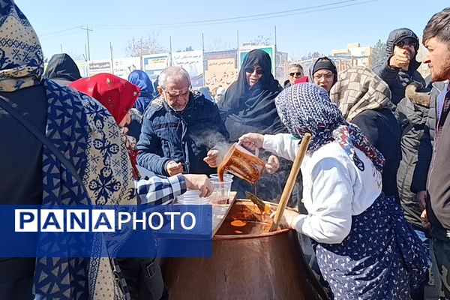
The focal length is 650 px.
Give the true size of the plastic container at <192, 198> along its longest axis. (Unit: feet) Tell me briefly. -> About 0.4 ft.
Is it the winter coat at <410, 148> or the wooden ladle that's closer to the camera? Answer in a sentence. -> The wooden ladle is nearer.
